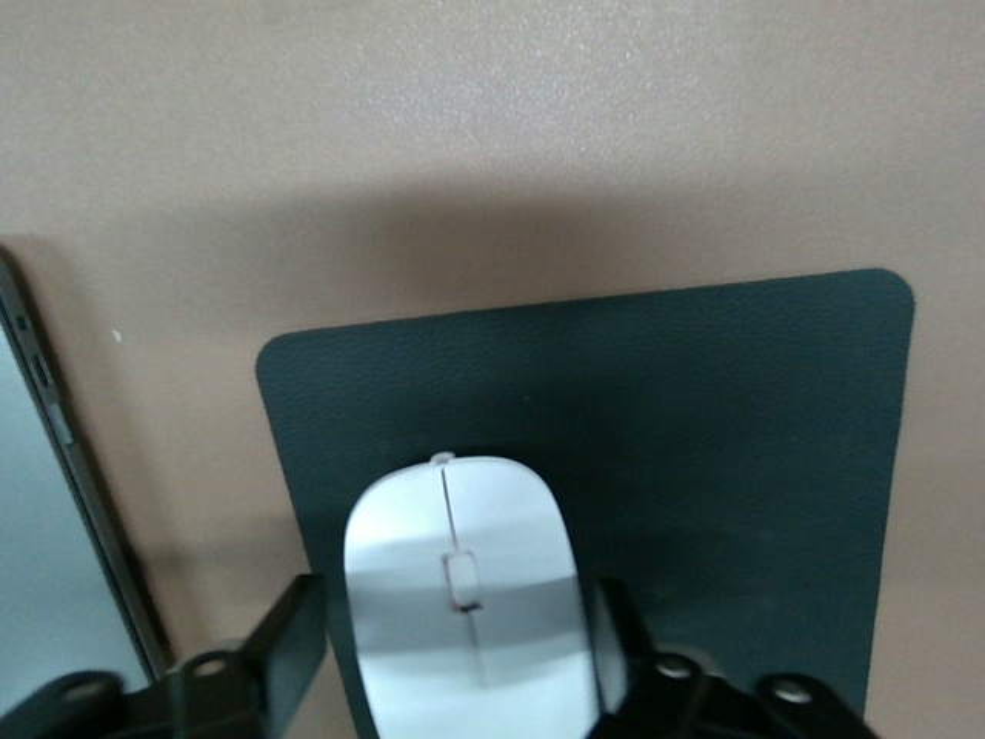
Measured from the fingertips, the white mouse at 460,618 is 0.018 m away.
